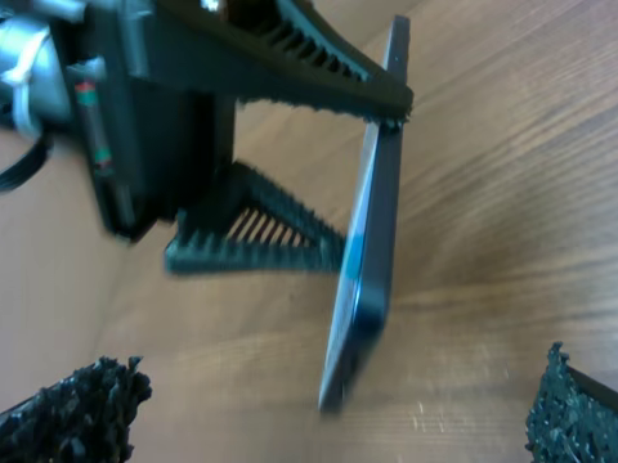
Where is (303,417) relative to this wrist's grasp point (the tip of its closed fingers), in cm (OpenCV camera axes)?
(-1.1, 12.6, 26.7)

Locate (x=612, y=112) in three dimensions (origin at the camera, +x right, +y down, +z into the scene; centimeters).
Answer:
(20.6, -8.1, 26.8)

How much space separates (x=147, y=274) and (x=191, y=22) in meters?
0.75

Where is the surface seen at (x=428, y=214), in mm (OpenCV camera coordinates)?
(103, -15, 353)

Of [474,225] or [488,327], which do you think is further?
[474,225]

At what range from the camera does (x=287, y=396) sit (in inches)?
15.24

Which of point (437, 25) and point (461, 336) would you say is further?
point (437, 25)

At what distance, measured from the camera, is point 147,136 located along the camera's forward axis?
0.455ft

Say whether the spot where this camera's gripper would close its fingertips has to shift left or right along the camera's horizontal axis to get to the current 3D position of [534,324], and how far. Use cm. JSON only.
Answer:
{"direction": "right", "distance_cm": 13.5}

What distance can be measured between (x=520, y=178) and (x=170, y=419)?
47.7 centimetres

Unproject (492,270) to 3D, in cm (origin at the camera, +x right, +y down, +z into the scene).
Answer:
(13.0, 2.8, 28.7)

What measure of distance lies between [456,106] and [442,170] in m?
0.07

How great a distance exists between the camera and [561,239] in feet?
0.85

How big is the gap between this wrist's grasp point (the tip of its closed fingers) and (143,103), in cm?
9.9

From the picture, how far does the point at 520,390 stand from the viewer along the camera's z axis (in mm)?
242

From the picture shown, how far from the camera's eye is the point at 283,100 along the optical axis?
0.12 meters

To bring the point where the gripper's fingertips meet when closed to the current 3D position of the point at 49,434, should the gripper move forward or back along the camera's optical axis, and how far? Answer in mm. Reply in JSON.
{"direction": "back", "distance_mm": 24}

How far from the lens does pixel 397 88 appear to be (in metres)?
0.13

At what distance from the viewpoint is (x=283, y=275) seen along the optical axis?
18.54 inches

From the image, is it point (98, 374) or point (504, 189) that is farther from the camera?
point (504, 189)

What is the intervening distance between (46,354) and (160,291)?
0.26m

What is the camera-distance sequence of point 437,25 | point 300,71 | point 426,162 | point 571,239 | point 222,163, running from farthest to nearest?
1. point 437,25
2. point 426,162
3. point 571,239
4. point 222,163
5. point 300,71

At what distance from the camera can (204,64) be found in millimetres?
114

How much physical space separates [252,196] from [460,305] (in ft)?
0.58

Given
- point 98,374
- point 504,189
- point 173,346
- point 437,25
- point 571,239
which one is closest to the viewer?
point 98,374

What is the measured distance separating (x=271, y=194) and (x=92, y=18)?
0.11m

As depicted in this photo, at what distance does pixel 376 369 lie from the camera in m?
0.33
